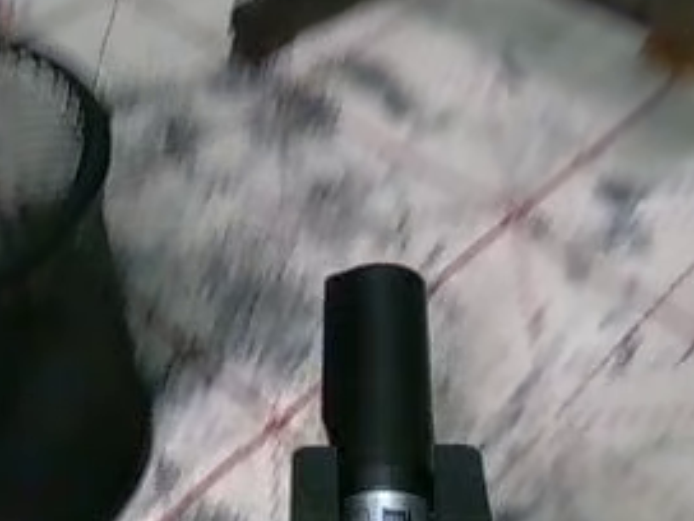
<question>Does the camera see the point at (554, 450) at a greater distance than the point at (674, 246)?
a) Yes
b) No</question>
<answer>b) No</answer>
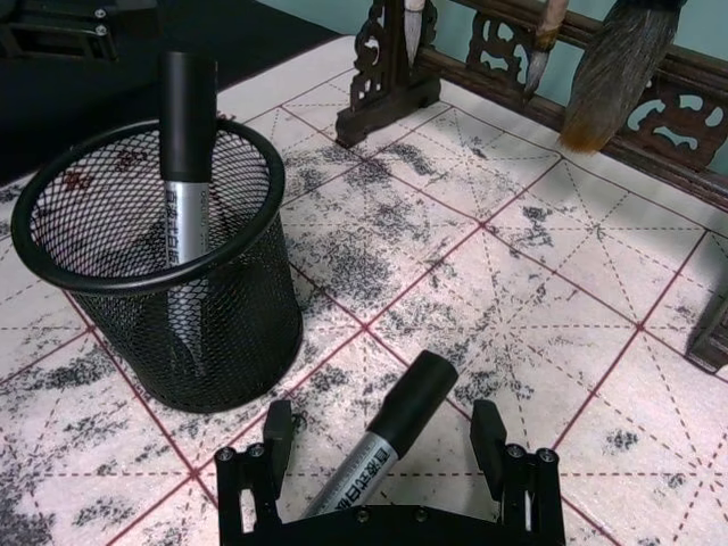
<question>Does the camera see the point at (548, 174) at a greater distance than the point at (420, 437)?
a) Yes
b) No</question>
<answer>a) Yes</answer>
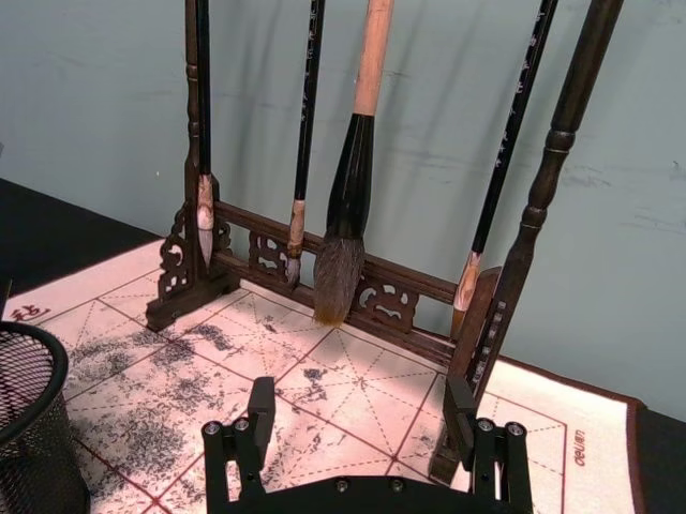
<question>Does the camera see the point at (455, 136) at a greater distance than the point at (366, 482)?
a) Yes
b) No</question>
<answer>a) Yes</answer>
